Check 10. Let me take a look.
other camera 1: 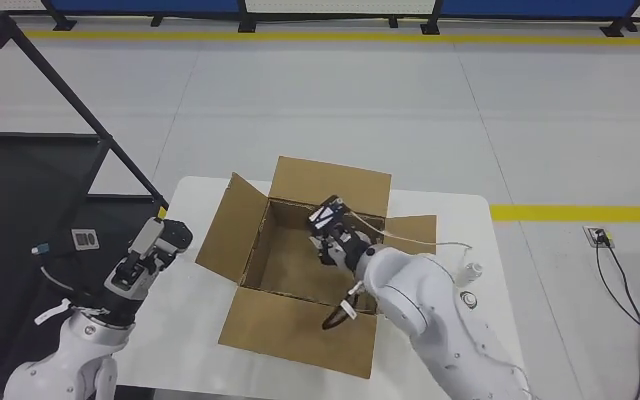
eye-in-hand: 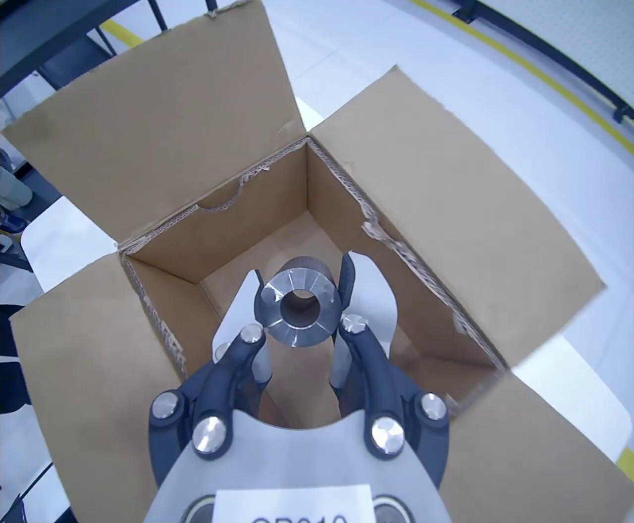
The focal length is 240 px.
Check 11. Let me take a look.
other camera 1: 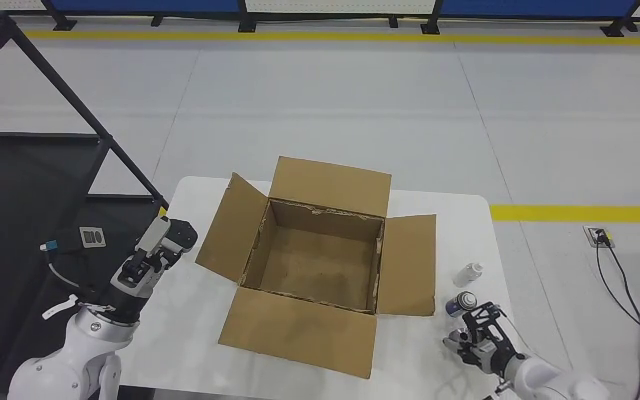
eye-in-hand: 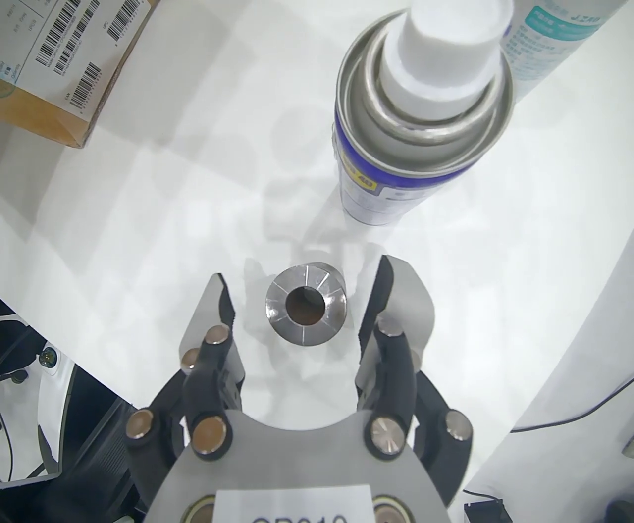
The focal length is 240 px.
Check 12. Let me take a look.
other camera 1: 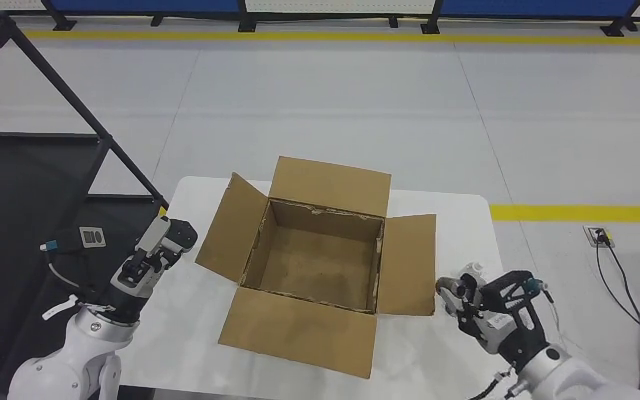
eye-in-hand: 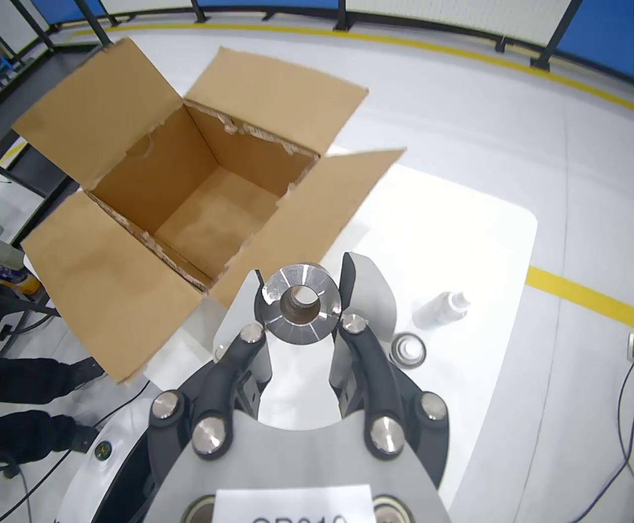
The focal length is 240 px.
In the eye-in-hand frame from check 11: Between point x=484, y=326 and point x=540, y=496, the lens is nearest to point x=484, y=326.
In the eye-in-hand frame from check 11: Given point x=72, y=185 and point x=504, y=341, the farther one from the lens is point x=72, y=185.
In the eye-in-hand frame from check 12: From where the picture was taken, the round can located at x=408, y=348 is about 10.5 in away.
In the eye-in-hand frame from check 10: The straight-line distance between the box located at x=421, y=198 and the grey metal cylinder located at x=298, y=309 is 7.3 in.
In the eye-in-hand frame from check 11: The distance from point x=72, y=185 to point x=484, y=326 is 12.6 in.
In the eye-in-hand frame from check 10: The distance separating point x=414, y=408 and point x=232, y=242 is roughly 12.4 in.
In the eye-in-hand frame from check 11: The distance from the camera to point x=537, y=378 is 5.4 in.
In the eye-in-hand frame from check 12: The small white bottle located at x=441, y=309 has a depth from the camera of 11.5 in.
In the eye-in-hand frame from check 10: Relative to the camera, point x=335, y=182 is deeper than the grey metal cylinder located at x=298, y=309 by 5.9 in.
